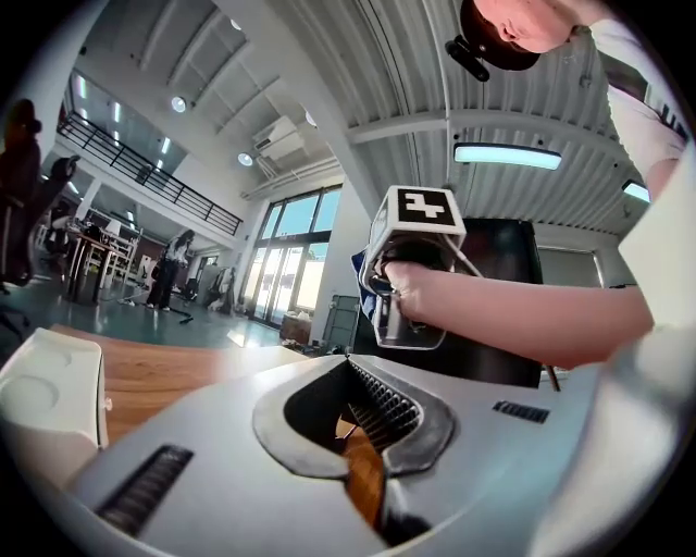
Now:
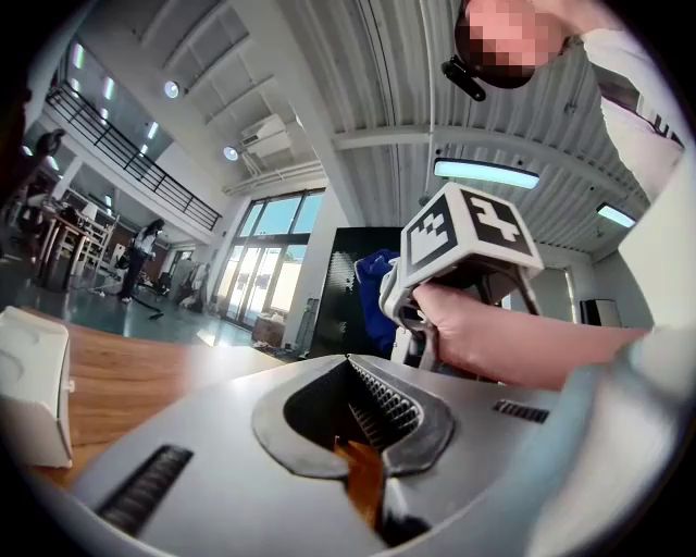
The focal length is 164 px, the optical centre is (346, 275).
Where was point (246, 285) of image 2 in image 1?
[271, 285]
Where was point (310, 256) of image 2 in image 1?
[332, 253]
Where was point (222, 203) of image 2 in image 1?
[242, 208]
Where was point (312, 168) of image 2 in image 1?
[328, 165]
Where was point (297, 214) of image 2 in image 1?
[316, 213]
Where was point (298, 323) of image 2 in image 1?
[324, 320]
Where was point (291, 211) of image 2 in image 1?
[310, 210]
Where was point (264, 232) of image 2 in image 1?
[286, 232]
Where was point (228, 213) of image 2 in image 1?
[249, 217]
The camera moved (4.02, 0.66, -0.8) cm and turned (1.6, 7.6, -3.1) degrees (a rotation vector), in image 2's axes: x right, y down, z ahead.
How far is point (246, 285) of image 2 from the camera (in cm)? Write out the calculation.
Same point in image 1: (271, 285)
Lens distortion: too large to triangulate
Depth by eye ≈ 425.1 cm
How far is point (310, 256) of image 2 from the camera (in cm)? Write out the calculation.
Same point in image 1: (332, 253)
Lens distortion: small
With the camera's turn undone = (332, 253) rotated by (-1.6, -7.6, 3.1) degrees = (311, 256)
Disparity in x = 311 − 310 = 1 px, too small to triangulate
Depth by eye ≈ 355.6 cm
